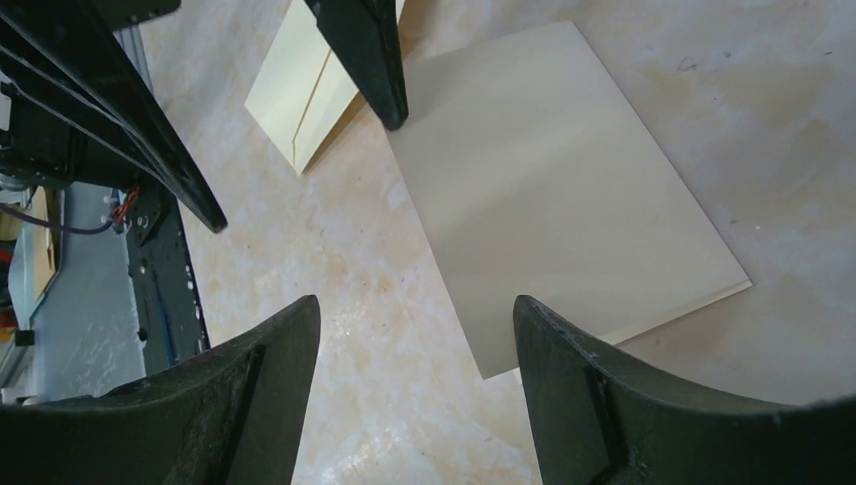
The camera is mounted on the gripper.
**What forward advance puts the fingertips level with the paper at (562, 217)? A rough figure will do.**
Around 4 cm to go.

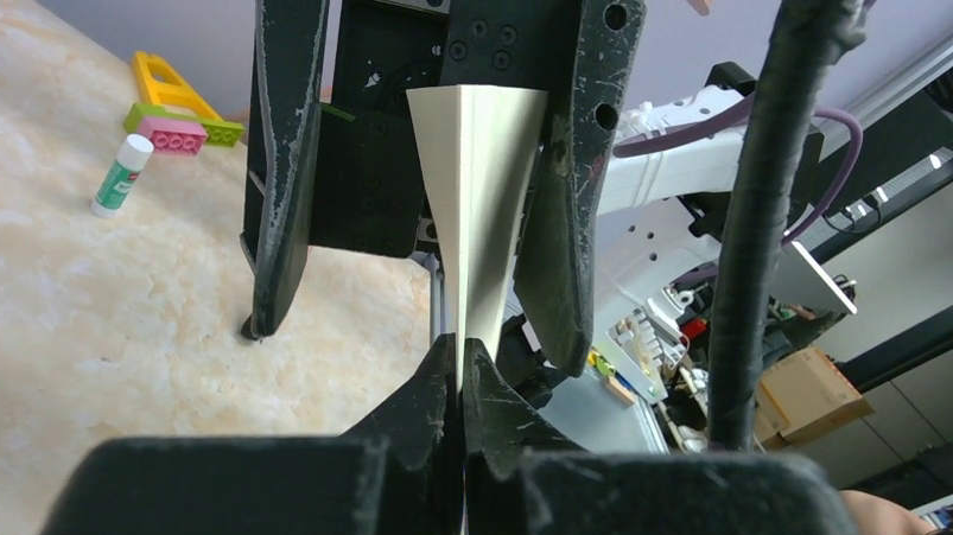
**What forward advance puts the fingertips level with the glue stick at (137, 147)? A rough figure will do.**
Around 26 cm to go.

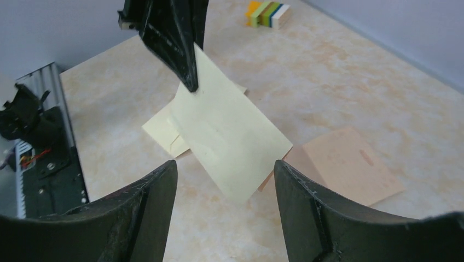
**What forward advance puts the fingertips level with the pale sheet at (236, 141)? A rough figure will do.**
Around 5 cm to go.

